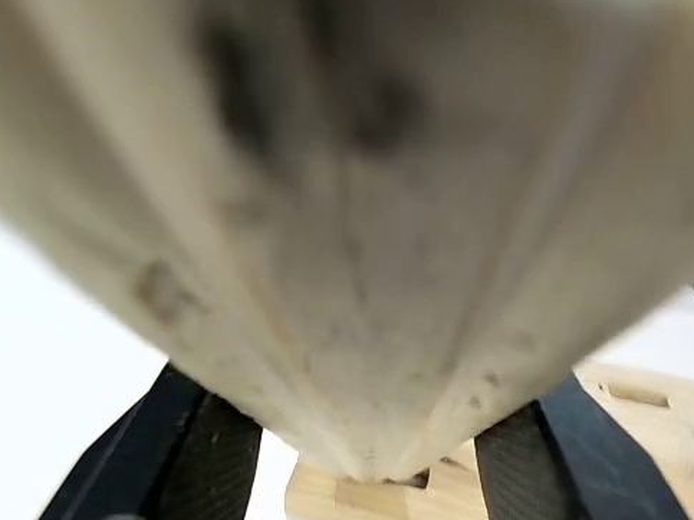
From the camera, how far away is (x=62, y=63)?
0.098 ft

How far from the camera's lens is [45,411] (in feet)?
0.918

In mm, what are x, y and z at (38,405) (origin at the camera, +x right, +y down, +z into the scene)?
(-192, 92, 283)

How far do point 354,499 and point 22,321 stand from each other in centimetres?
28.7

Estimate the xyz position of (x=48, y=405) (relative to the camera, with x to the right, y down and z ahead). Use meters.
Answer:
(-0.186, 0.092, 0.283)

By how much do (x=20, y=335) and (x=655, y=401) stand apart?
0.440 m

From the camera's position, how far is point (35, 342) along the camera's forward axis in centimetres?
32.5

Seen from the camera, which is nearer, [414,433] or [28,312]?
[414,433]

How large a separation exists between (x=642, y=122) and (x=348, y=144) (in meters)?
0.019

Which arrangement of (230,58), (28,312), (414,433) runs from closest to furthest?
(230,58), (414,433), (28,312)

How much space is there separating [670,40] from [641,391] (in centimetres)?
31.3

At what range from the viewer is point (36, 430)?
26.9cm

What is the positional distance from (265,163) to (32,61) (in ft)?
0.050

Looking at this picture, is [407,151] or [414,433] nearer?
[407,151]

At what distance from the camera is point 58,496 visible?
0.180 ft

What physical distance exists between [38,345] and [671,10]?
388 millimetres

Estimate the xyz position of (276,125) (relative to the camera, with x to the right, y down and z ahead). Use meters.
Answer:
(-0.005, -0.009, 0.030)

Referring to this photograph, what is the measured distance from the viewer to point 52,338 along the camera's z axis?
12.92 inches

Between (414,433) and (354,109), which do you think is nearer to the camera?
(354,109)

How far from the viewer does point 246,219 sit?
0.037 metres

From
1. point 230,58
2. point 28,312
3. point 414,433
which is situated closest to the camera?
point 230,58

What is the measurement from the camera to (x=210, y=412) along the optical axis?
6.5 cm

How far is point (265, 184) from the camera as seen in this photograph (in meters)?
0.034
